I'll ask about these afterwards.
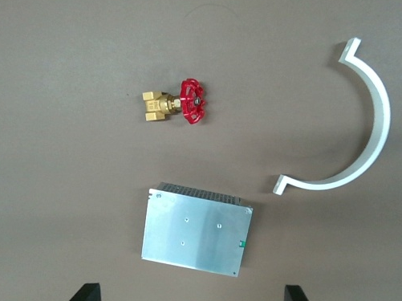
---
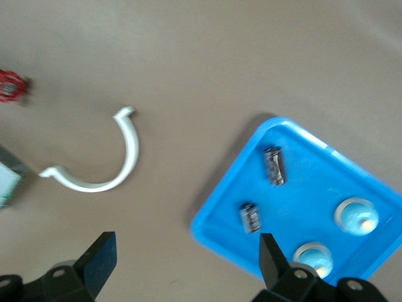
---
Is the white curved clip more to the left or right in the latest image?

left

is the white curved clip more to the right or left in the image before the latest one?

right

